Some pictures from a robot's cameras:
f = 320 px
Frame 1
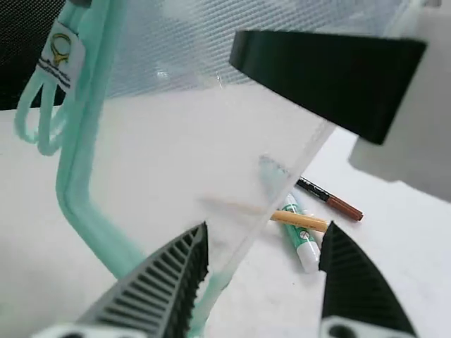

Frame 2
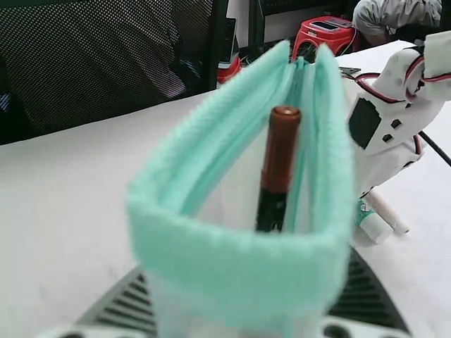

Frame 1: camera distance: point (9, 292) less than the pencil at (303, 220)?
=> Yep
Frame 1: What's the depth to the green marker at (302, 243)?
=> It's roughly 0.283 metres from the lens.
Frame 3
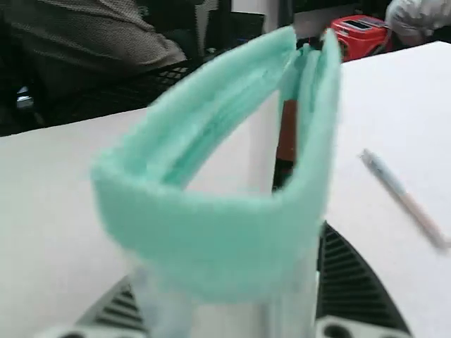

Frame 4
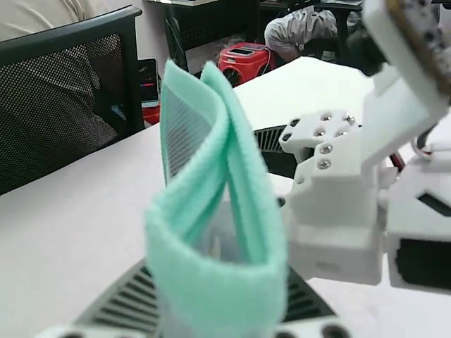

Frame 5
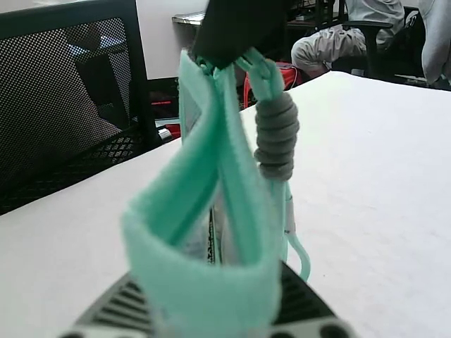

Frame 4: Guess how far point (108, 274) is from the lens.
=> 0.303 metres.
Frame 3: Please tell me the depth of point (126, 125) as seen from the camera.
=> About 0.414 metres.
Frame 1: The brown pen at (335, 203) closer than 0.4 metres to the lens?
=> Yep
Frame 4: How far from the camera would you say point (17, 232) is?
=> Looks like 0.378 metres.
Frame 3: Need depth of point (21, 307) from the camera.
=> That's 0.242 metres.
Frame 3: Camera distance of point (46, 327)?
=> Its depth is about 0.229 metres.
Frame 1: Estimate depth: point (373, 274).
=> 0.095 metres, roughly.
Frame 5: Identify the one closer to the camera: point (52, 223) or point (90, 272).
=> Point (90, 272), I think.
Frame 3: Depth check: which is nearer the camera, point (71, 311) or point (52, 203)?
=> point (71, 311)
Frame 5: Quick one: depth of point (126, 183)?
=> Estimated at 0.410 metres.
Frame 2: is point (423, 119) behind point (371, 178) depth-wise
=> Nope
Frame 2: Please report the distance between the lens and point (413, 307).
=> I'd estimate 0.253 metres.
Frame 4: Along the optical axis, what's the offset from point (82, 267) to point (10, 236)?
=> 0.058 metres farther.
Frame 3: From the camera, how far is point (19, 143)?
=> Looks like 0.408 metres.
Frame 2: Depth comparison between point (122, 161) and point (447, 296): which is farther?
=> Point (122, 161) is deeper.
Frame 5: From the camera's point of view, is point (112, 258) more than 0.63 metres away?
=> Nope
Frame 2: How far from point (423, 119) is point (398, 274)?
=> 0.136 metres
